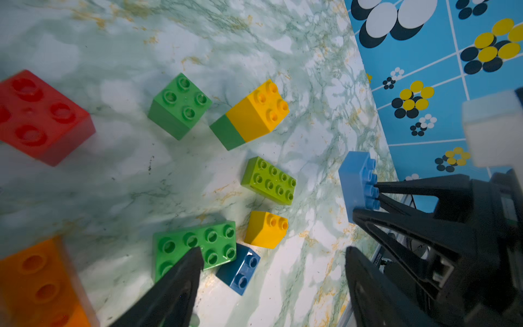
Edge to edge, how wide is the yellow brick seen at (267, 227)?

0.041 metres

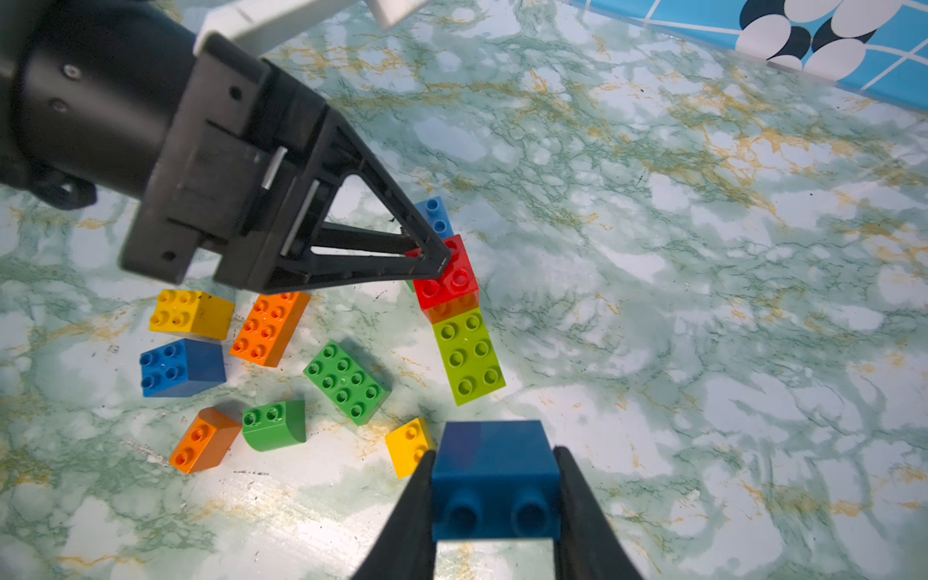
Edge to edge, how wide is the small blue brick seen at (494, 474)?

0.031 metres

